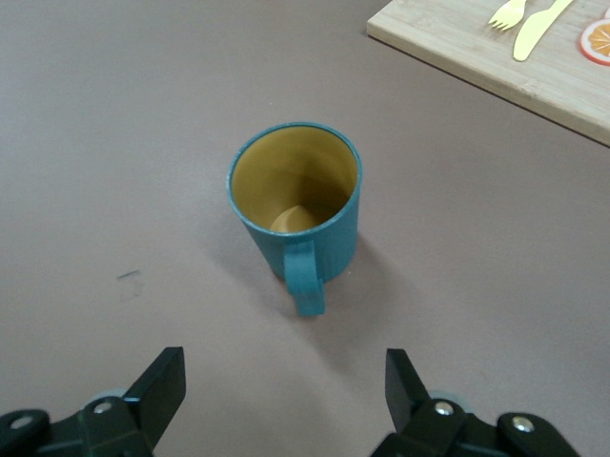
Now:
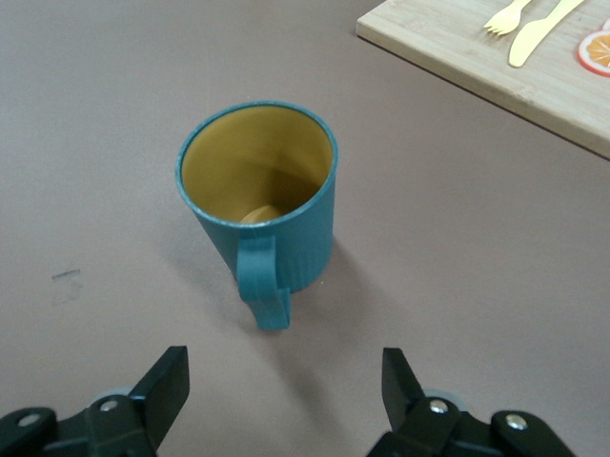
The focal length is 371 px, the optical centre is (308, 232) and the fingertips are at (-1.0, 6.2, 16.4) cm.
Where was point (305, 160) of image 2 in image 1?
[331, 169]
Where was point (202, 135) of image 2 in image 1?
[245, 155]
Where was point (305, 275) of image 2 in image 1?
[335, 267]
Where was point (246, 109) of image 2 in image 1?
[280, 131]
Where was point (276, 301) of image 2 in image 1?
[317, 294]
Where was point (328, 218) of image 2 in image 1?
[354, 220]
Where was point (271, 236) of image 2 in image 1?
[310, 241]
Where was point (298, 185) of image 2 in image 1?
[324, 188]
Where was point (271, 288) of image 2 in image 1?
[313, 284]
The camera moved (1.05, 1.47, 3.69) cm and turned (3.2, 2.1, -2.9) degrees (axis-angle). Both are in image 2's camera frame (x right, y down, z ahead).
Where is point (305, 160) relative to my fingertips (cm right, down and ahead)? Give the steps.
In image 1: (331, 169)
Lens distortion: small
Without the rotation = (331, 169) rotated by (-3.2, -2.1, 2.9) degrees = (320, 191)
Disparity in y = 191 - 160 = 31 px
Pixels from centre = 191 - 232 = -41 px
Depth = (focal length · move down - pixels from centre · move ahead) / disparity = (371 · 1.47 - (-41) · 3.69) / 31 = (545.37 - (-151.29)) / 31 = 696.66 / 31 = 22.5 cm
Right of the camera = (x - centre x) · depth / focal length = (305 - 308) · 22.5 / 371 = -0.2 cm
Down from the camera = (y - centre y) · depth / focal length = (160 - 232) · 22.5 / 371 = -4.4 cm
From the fingertips = (right, down, depth) - fingertips = (-0.2, -4.4, 22.5) - (-1.0, 6.2, 16.4) = (0.8, -10.6, 6.1) cm
Between the fingers? no
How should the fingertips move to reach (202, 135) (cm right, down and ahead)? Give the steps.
In image 1: (245, 155)
Lens distortion: small
Without the rotation = (245, 155) rotated by (-3.2, -2.1, 2.9) degrees = (235, 173)
Disparity in y = 173 - 135 = 38 px
Pixels from centre = 173 - 232 = -59 px
Depth = (focal length · move down - pixels from centre · move ahead) / disparity = (371 · 1.47 - (-59) · 3.69) / 38 = (545.37 - (-217.71)) / 38 = 763.08 / 38 = 20.1 cm
Right of the camera = (x - centre x) · depth / focal length = (202 - 308) · 20.1 / 371 = -5.7 cm
Down from the camera = (y - centre y) · depth / focal length = (135 - 232) · 20.1 / 371 = -5.3 cm
From the fingertips = (right, down, depth) - fingertips = (-5.7, -5.3, 20.1) - (-1.0, 6.2, 16.4) = (-4.7, -11.5, 3.7) cm
Between the fingers? no
